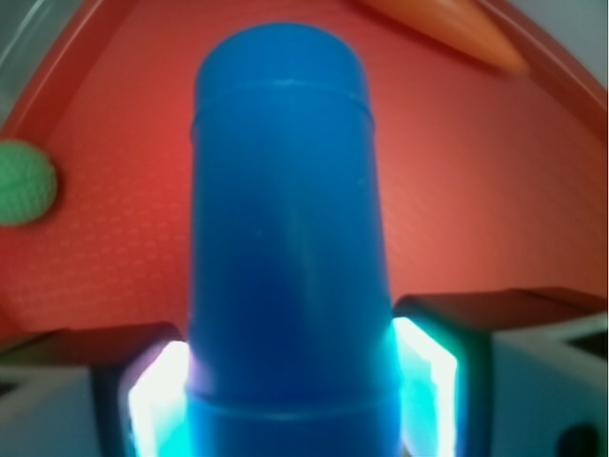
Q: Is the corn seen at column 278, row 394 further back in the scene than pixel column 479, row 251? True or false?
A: not found
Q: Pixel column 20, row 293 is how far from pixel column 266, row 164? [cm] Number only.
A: 17.6
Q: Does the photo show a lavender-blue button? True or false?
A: false
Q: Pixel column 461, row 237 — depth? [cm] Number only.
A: 14.5
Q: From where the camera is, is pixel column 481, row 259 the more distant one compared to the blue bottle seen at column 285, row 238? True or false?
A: true
